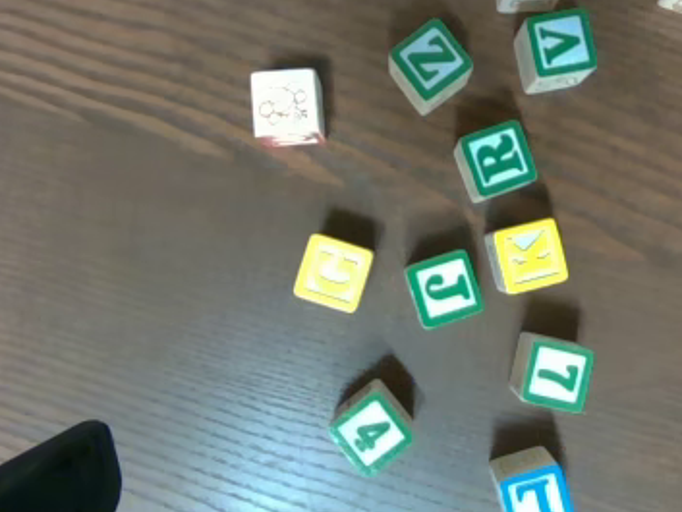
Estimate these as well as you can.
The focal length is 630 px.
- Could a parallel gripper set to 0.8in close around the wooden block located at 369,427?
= no
